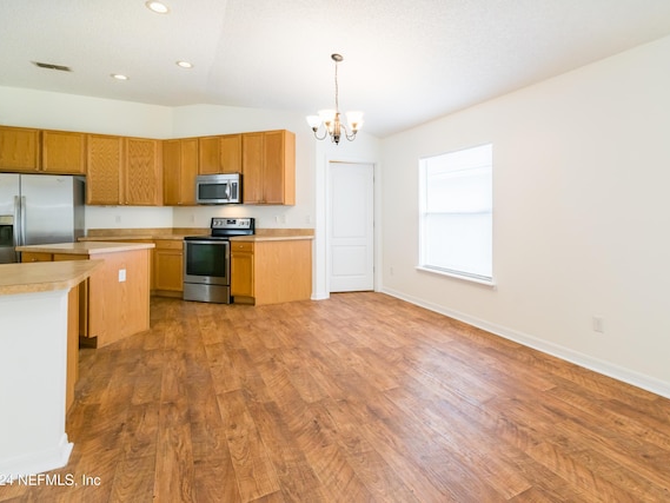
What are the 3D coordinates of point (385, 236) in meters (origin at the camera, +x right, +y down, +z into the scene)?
(0.82, -0.24, 5.60)

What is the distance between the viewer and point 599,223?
2.72 meters

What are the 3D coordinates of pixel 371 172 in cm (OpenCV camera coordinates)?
(60, -128, 569)

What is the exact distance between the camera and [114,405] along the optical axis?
2235 millimetres

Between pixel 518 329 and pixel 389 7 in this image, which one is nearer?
pixel 389 7

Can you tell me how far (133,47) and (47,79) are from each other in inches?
72.0

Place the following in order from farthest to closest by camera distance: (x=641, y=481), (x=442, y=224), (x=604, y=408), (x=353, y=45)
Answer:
(x=442, y=224) → (x=353, y=45) → (x=604, y=408) → (x=641, y=481)

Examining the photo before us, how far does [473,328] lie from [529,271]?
90 centimetres

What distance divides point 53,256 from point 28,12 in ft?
6.54

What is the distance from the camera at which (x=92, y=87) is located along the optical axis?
4.68 metres

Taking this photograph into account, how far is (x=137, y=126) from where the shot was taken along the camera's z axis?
5.35 m

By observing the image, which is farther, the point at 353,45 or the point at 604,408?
the point at 353,45

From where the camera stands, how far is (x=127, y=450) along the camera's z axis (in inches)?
70.6

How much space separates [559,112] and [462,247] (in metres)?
1.76

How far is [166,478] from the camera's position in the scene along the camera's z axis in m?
1.59

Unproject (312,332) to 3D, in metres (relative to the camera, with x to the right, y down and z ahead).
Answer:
(-0.23, 0.85, 3.71)

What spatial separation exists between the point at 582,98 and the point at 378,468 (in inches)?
123

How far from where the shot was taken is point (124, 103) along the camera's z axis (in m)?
5.26

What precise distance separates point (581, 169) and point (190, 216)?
515 cm

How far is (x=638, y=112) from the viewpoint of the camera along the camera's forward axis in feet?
8.10

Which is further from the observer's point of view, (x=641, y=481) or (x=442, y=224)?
(x=442, y=224)

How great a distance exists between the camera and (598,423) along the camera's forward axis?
200 centimetres

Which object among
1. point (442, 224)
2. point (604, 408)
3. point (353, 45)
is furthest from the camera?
point (442, 224)
